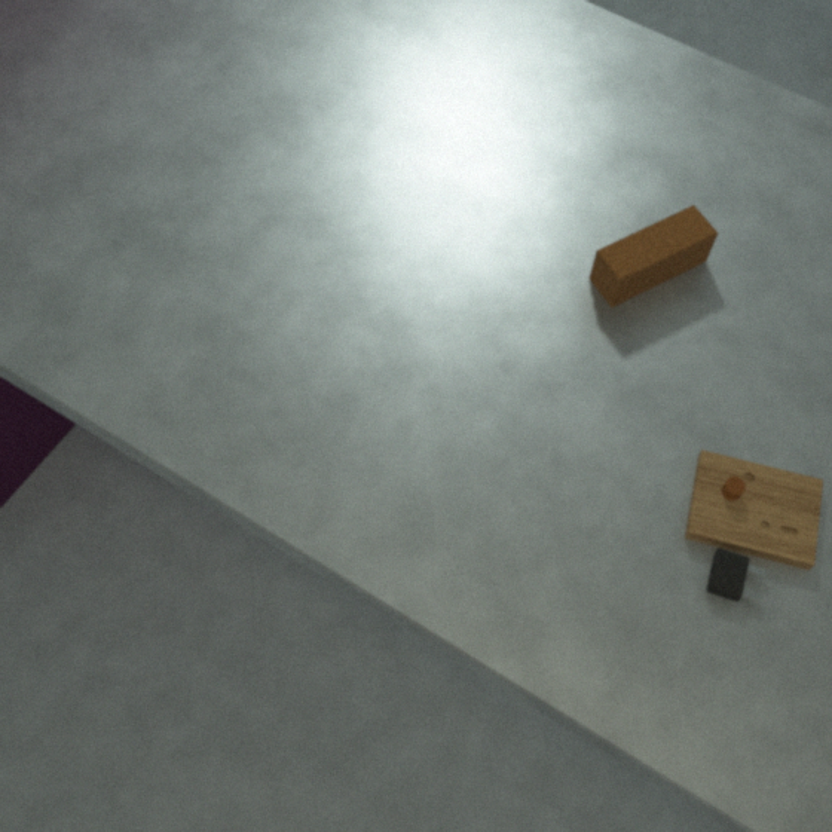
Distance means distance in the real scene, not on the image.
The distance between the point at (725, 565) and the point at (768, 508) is 6.8 cm.
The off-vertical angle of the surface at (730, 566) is 90°.
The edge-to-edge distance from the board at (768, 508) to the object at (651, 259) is 16.8 cm.
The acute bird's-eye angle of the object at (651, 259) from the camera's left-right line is 30°.
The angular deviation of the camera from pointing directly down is 29°.
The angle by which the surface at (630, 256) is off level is 0°.
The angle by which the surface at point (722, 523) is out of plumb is 90°.
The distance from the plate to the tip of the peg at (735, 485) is 1.4 cm.
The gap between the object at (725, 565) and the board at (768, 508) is 0.5 cm.
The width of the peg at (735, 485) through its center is 1.7 cm.
